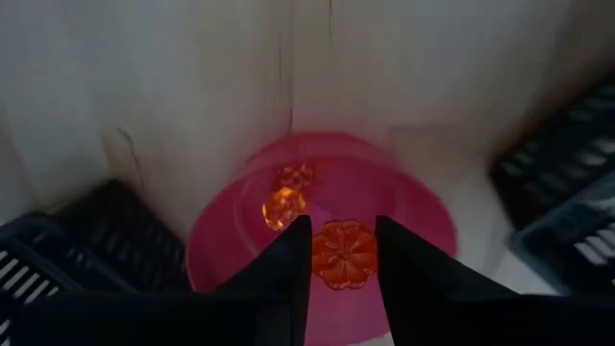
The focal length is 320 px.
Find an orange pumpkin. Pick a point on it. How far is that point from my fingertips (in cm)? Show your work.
Where the fingertips would meet: at (337, 228), depth ≈ 10.9 cm
Orange pumpkin: at (343, 255), depth ≈ 9.7 cm
Ahead = object depth - fingertip depth = 9.7 - 10.9 = -1.2 cm
Right of the fingertips ≈ 0.1 cm
Down from the fingertips ≈ 0.6 cm
Distance = √(ahead² + right² + down²) = √((-1.2)² + 0.1² + 0.6²) = 1.3 cm
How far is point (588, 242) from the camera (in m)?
0.187
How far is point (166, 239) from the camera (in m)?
0.168
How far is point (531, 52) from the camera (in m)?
0.137
